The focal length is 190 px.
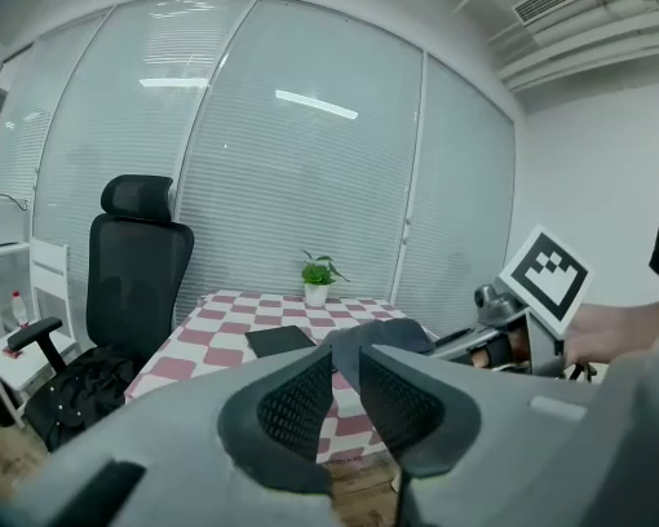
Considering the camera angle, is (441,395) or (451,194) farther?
(451,194)

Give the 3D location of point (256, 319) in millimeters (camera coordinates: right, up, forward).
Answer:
(-232, -179, 598)

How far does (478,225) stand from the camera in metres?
1.120

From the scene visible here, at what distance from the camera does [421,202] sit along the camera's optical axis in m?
0.970

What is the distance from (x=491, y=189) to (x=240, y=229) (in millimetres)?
1662

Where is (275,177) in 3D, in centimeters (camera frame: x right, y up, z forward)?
(-23.7, 37.0, 79.2)

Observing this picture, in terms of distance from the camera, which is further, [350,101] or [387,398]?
[350,101]

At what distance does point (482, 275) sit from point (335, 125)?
1420 millimetres

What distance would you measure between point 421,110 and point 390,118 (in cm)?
24.1

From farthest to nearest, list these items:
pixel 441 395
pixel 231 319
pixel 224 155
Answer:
pixel 224 155 > pixel 231 319 > pixel 441 395

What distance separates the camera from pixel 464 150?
3.264 ft

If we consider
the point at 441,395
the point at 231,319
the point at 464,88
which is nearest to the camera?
the point at 441,395

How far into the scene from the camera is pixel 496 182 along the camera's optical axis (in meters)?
1.118

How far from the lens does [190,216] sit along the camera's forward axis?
739mm

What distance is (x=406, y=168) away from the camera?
91.8 cm

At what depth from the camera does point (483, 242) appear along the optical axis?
1160 mm

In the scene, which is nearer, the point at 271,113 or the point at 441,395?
the point at 441,395

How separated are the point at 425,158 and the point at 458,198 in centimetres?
34.3

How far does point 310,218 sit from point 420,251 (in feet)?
2.071

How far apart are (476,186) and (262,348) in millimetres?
1504

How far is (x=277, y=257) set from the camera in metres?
0.857

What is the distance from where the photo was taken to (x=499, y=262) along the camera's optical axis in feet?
4.123

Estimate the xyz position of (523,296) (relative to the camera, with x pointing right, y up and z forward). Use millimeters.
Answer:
(137, -26, 100)
